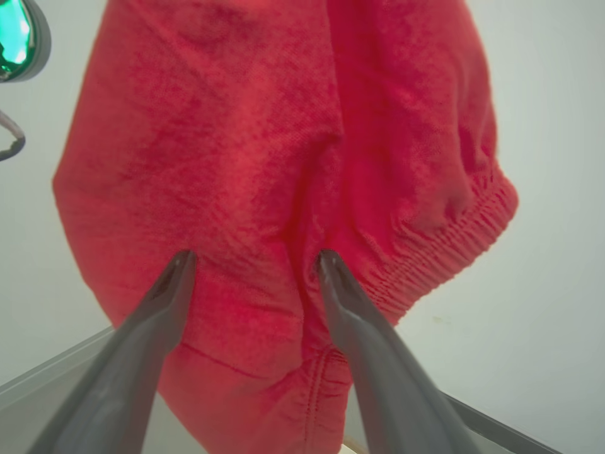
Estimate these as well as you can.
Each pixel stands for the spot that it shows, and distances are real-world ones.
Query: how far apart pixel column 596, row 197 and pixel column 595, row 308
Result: 14.7 centimeters
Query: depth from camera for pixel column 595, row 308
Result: 41.7 centimeters
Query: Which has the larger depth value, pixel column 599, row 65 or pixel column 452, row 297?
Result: pixel column 452, row 297
